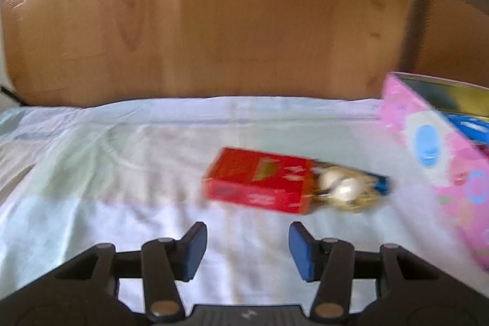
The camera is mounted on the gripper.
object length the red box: 8.8 cm.
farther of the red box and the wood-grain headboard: The wood-grain headboard.
